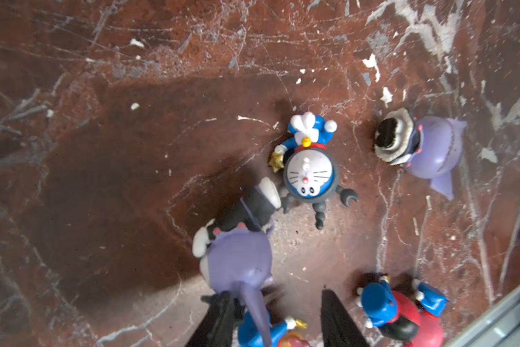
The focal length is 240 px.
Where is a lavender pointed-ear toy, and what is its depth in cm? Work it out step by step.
Location: (421, 144)
Opposite edges: (374, 142), (459, 161)
Size in the image = sqrt((459 - 374)^2 + (161 - 142)^2) = 87 px
True size: about 5.2 cm
Distance = focal length * true size / size in the image = 240 * 5.2 / 87 = 14.3 cm
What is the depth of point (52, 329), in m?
0.105
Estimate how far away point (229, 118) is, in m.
0.124
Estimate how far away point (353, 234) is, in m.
0.163
